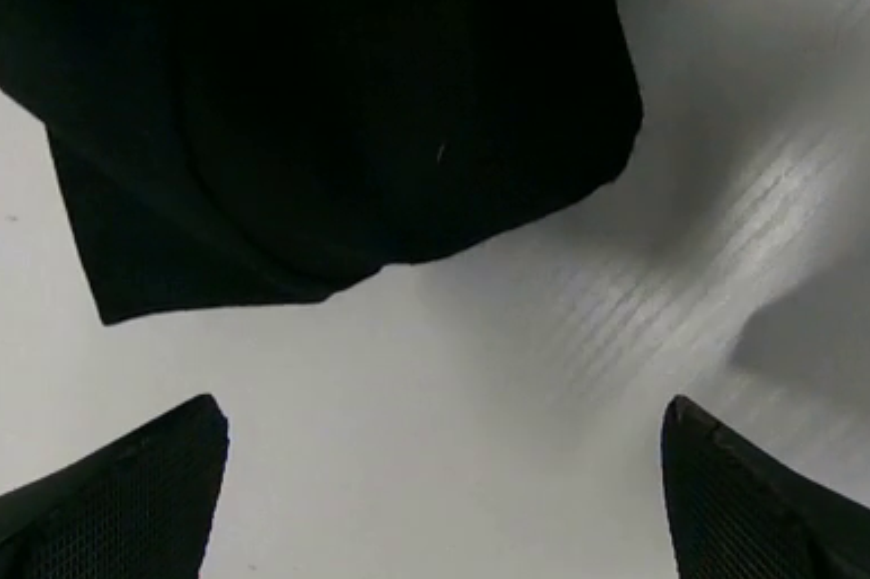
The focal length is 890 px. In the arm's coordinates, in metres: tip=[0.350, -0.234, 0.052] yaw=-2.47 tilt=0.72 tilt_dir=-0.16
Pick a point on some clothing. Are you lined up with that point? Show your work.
Clothing: pixel (300, 14)
Going straight down, the gripper lands at: (539, 334)
Offset right in the picture ≈ -0.037 m
Offset up in the picture ≈ 0.061 m
Picture right, in the arm's axes = (cos(yaw), sin(yaw)) = (cos(-2.47), sin(-2.47)) = (-0.783, -0.622)
Picture up, in the arm's axes = (-sin(yaw), cos(yaw)) = (0.622, -0.783)
Move = offset right × picture right + offset up × picture up = -0.037 × (-0.783, -0.622) + 0.061 × (0.622, -0.783) = (0.067, -0.025) m
New position = tip + move = (0.350, -0.234) + (0.067, -0.025) = (0.417, -0.259) m
Distance to move = √(0.067² + (-0.025)²) = 0.072 m
Lined up (within 0.02 m)? 0.072 ≥ 0.02, so no
